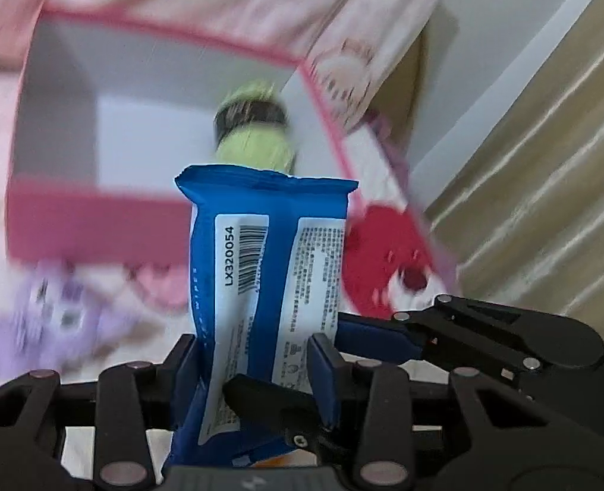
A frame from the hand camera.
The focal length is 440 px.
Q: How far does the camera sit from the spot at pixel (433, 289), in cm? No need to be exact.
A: 56cm
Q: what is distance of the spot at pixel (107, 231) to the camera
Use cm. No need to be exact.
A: 29cm
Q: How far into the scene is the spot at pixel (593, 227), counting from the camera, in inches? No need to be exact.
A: 28in
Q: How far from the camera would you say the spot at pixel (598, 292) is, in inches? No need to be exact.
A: 28in
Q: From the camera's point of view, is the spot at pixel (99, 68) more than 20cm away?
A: yep
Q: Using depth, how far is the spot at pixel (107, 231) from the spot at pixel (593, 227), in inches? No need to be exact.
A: 32in
